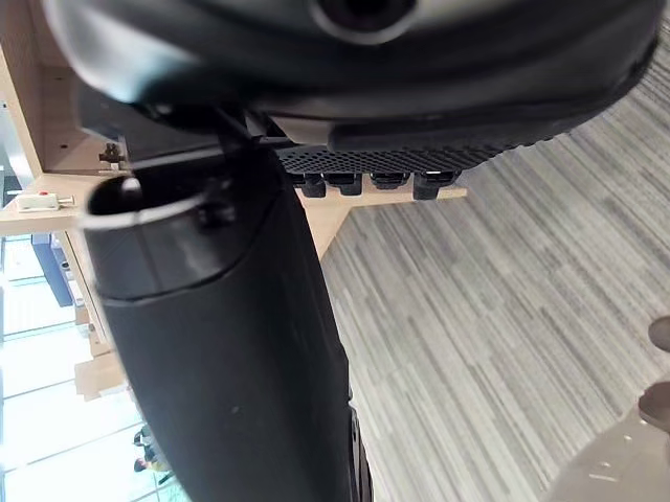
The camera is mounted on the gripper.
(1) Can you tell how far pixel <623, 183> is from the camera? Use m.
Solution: Somewhere near 0.562 m.
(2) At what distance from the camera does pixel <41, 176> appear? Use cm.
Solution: 55.1 cm, roughly.
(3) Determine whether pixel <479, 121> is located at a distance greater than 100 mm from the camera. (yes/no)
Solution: no
